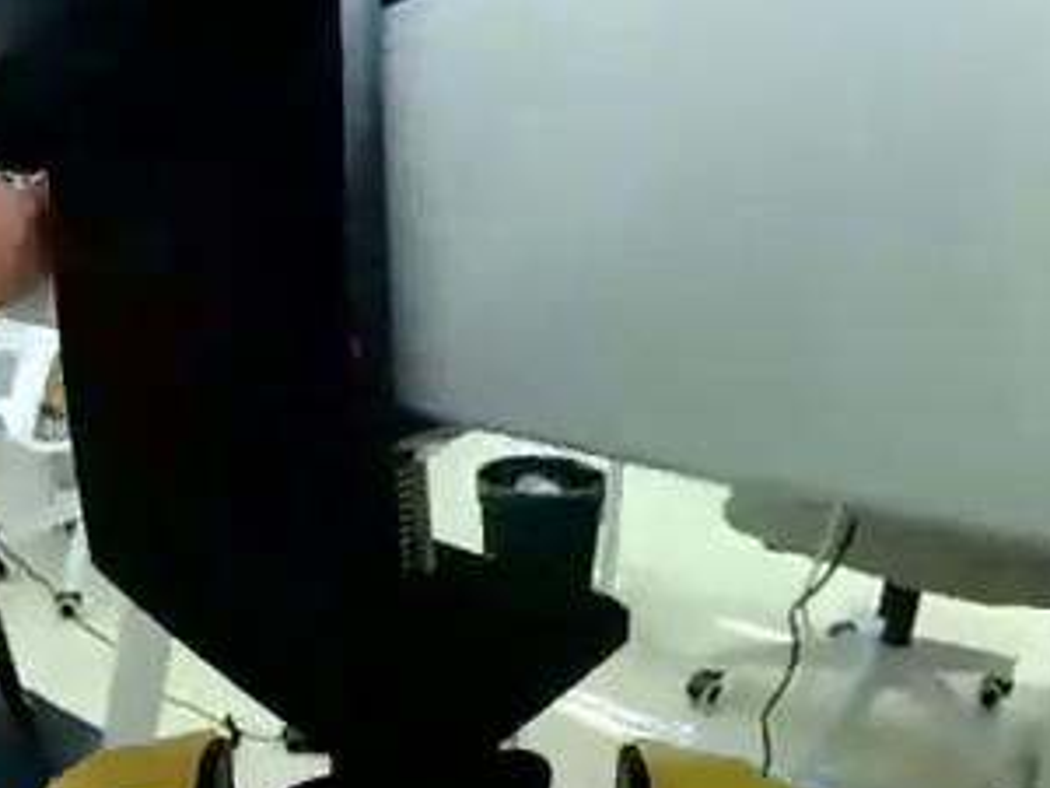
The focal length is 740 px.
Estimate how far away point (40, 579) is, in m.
1.457
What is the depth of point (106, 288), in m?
0.060
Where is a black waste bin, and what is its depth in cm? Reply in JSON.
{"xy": [533, 499], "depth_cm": 135.1}
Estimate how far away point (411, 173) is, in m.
0.038
